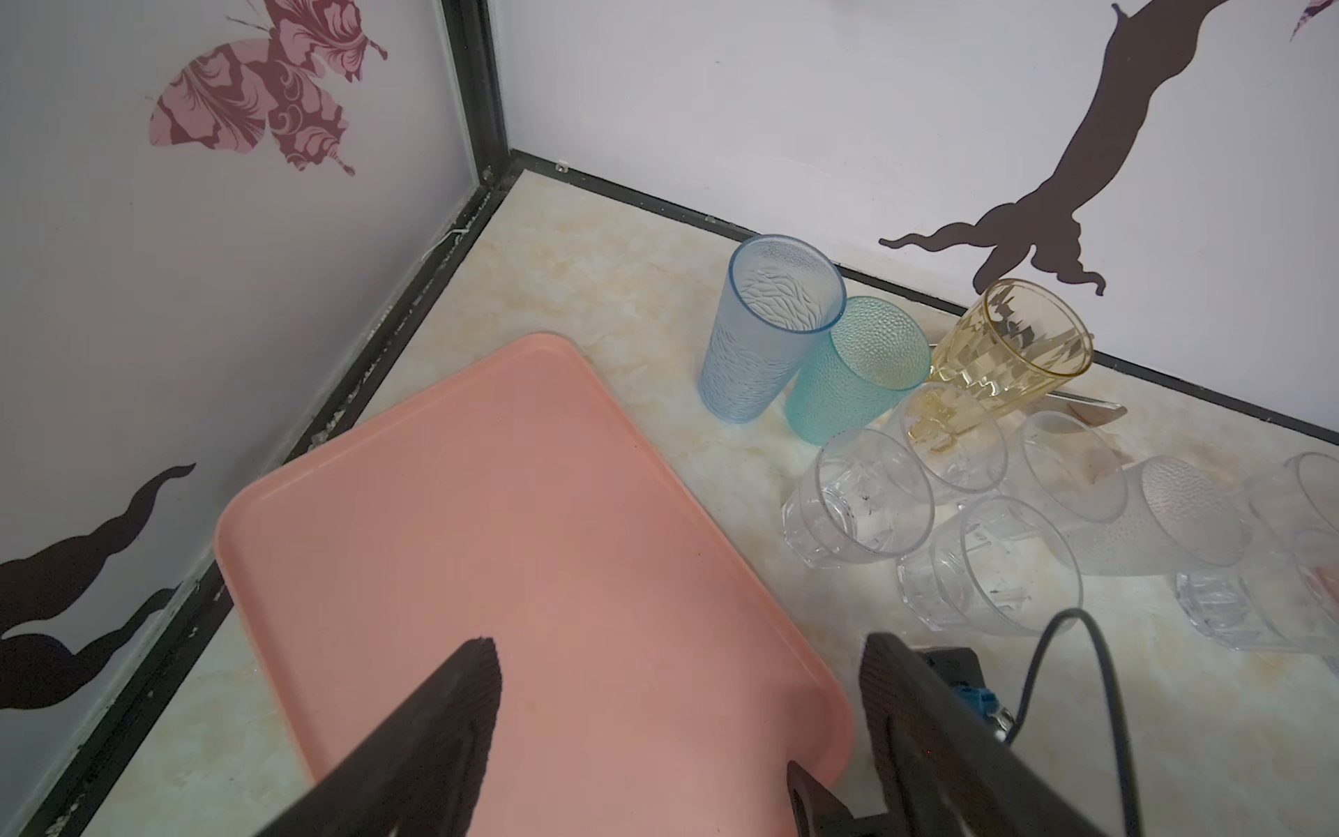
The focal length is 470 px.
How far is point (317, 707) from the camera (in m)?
0.279
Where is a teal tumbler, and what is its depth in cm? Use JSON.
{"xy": [830, 396], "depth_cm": 35.4}
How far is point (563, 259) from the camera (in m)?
0.474
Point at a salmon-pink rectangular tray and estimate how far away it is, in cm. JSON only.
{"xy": [495, 513], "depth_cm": 34.9}
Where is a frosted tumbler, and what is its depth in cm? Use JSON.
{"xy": [783, 298], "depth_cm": 35.7}
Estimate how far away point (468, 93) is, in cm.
48.0
